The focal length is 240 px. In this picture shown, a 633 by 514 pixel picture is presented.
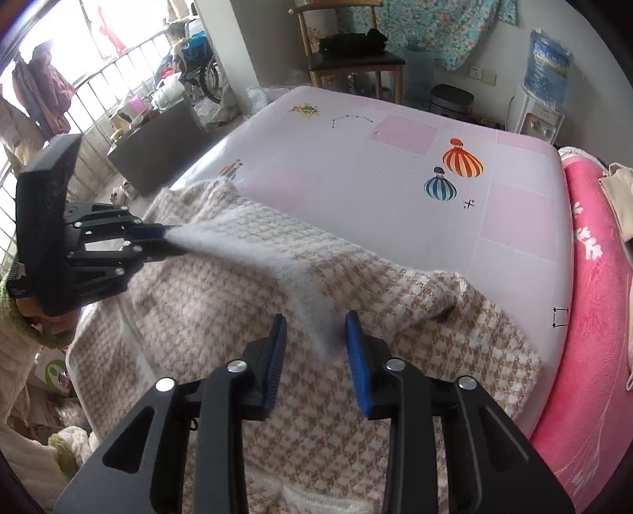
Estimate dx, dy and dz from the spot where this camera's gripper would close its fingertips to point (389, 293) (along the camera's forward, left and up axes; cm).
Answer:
(3.4, -5.2, 1.4)

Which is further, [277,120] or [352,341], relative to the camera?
[277,120]

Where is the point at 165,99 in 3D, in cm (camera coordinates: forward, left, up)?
(93.0, 81.8, 89.2)

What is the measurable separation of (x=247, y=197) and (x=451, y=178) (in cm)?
27.0

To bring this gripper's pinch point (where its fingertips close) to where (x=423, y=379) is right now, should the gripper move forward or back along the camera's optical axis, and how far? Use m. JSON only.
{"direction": "back", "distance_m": 0.065}

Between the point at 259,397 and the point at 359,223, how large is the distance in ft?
0.71

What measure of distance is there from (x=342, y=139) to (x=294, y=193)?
0.13m

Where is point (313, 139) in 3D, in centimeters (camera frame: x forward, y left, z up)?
(34.9, 0.1, 19.2)

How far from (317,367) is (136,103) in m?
1.70

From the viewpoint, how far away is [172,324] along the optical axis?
20.3 centimetres

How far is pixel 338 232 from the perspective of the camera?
25.4 cm

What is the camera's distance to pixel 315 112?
390 millimetres

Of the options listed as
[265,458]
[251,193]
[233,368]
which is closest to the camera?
[233,368]

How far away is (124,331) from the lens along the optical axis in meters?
0.21

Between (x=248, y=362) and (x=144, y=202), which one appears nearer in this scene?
(x=248, y=362)

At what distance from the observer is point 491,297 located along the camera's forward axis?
0.18m

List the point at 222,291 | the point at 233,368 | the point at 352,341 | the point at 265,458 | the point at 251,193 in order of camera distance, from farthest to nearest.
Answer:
the point at 251,193 > the point at 222,291 > the point at 265,458 > the point at 352,341 > the point at 233,368

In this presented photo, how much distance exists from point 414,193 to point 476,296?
0.497ft

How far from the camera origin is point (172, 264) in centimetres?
23.7

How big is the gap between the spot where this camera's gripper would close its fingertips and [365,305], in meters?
0.04

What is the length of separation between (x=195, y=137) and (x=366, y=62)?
39.78 inches

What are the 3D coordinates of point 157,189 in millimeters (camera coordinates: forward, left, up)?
(1249, 983, 454)

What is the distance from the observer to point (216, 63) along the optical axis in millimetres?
1292

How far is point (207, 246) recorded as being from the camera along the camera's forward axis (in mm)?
164

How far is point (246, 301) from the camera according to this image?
18.6 cm

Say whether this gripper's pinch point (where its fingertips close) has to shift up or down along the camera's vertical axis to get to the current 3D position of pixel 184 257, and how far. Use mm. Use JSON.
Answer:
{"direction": "up", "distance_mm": 40}

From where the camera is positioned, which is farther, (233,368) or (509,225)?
(509,225)
